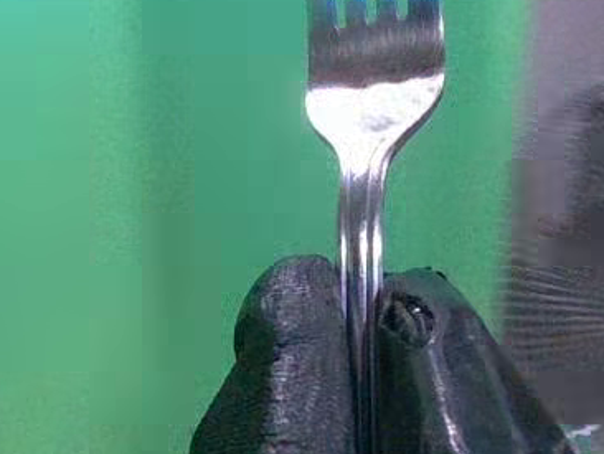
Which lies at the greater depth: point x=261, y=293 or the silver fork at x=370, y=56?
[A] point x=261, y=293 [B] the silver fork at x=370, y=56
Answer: B
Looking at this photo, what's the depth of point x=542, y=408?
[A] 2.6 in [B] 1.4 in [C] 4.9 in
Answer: A
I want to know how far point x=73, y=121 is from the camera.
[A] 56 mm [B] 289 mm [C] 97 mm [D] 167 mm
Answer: B
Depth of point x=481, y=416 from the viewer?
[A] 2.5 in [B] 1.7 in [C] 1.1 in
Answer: A
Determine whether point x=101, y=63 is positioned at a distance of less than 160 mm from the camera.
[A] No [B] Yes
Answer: A
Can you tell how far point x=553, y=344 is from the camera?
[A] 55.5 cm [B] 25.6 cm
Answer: A
